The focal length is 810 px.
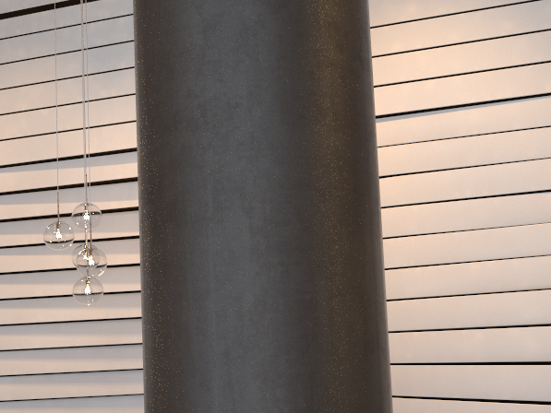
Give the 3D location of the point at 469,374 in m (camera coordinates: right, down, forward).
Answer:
(0.99, 0.86, 4.08)

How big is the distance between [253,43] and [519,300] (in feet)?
10.8

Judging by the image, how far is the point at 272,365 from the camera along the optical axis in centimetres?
107

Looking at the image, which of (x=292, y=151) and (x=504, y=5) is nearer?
(x=292, y=151)

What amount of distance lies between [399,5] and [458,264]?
157 cm

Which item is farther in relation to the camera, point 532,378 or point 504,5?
point 504,5

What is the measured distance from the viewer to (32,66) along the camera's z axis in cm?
571

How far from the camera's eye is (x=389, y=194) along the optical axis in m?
4.70

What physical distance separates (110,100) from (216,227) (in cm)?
452

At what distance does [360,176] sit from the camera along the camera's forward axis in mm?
1178

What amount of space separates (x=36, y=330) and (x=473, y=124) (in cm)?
336

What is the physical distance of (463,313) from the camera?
4.27 metres

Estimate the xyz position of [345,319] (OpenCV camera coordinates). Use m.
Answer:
(0.10, 0.16, 1.11)

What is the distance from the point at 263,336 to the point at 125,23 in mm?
4720

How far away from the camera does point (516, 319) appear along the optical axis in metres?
4.07

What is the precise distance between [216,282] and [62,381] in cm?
511

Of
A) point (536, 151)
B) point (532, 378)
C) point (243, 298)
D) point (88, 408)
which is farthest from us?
point (88, 408)

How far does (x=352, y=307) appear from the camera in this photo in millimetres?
1123

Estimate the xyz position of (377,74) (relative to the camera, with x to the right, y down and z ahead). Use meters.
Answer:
(0.60, -0.78, 4.80)

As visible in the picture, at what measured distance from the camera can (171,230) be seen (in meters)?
1.14

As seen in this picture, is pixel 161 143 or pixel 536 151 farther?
pixel 536 151

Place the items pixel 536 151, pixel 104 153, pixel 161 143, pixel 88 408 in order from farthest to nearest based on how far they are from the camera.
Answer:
pixel 88 408, pixel 104 153, pixel 536 151, pixel 161 143

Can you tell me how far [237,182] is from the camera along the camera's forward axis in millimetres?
1104
